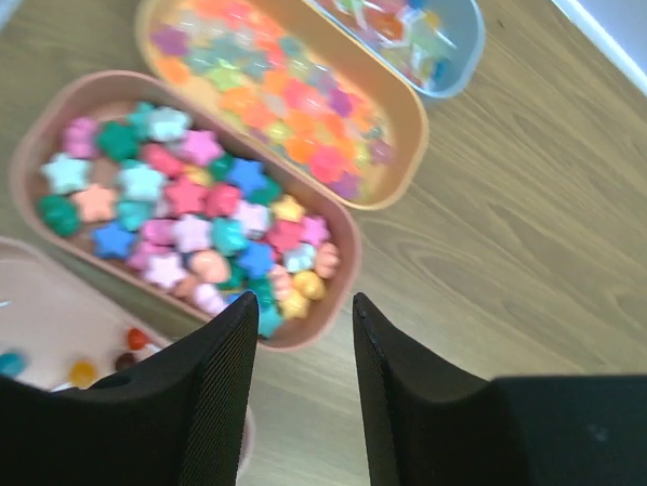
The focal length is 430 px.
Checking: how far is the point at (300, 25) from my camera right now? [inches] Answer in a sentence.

In this image, the depth of the point at (300, 25) is roughly 11.3 in.

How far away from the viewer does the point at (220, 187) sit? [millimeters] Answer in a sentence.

The point at (220, 187) appears at a camera distance of 249 mm.

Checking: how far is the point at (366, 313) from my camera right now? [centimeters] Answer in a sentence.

In this image, the depth of the point at (366, 313) is roughly 12.0 cm.

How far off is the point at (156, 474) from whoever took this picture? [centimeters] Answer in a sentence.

The distance from the camera to the point at (156, 474) is 6.2 cm.

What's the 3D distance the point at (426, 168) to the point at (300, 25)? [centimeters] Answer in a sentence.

distance from the point at (426, 168) to the point at (300, 25) is roughly 14.8 cm

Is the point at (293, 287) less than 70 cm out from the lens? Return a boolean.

true

